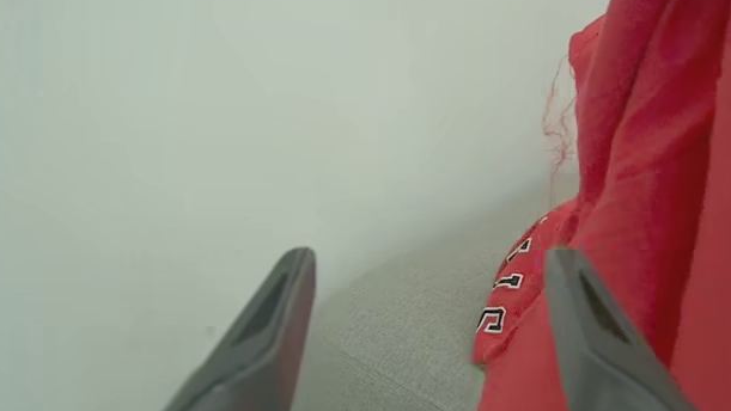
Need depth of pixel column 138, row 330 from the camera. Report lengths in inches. approximately 24.0 in
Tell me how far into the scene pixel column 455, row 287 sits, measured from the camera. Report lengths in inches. approximately 22.6 in
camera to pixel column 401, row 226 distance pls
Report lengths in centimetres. approximately 84.7 cm
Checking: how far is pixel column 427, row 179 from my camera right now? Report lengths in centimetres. approximately 86.1 cm
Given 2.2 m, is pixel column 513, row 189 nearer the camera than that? yes
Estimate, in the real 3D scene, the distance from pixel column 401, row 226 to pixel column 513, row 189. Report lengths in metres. approximately 0.291 m
